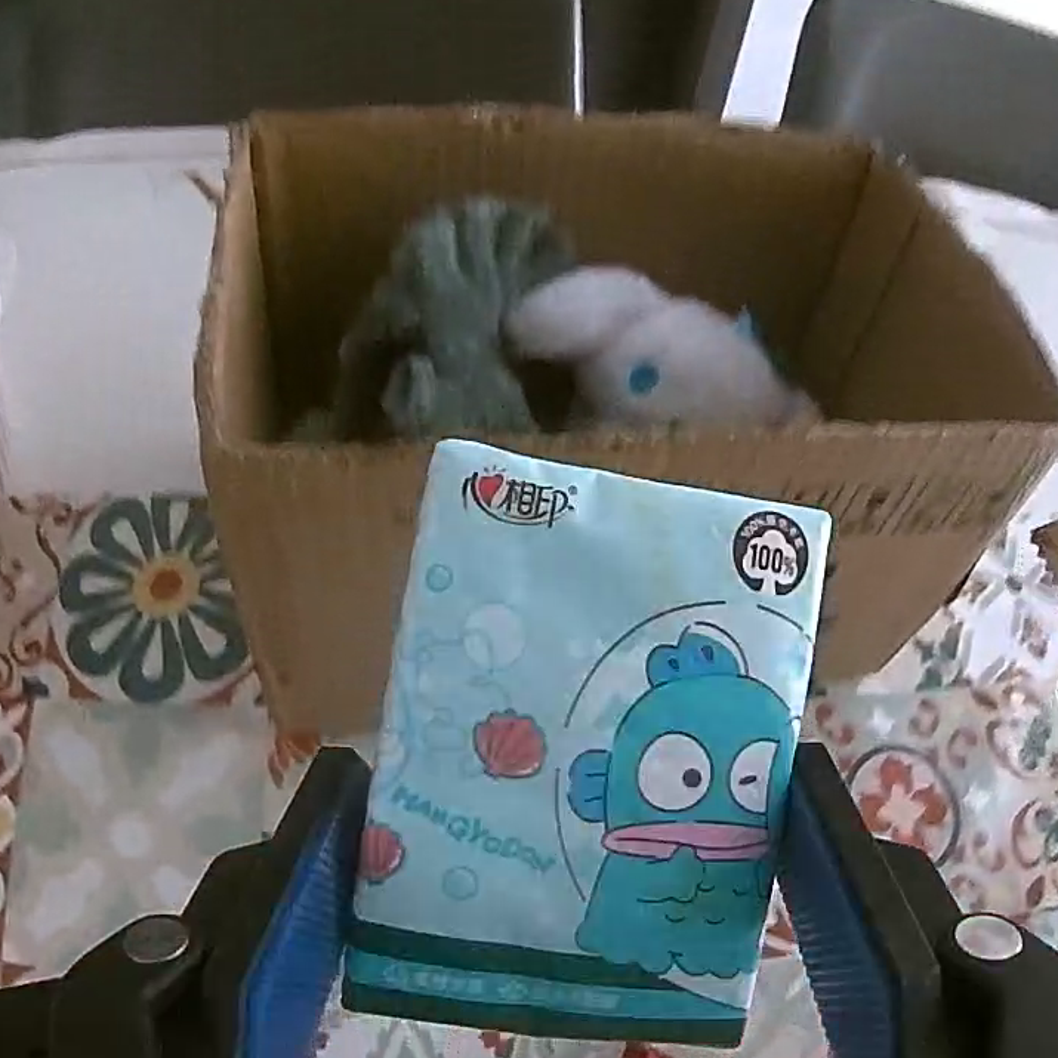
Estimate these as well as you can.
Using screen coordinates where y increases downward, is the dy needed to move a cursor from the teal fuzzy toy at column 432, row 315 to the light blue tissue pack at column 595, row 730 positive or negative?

positive

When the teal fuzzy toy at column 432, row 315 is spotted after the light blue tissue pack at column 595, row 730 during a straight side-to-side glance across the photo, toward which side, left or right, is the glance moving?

left

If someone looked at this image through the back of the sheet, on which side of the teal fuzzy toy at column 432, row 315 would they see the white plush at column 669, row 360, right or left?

left

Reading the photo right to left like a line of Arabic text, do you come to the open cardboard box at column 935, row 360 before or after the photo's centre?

before

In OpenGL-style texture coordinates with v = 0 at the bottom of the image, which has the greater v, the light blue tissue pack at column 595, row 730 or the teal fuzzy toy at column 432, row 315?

the teal fuzzy toy

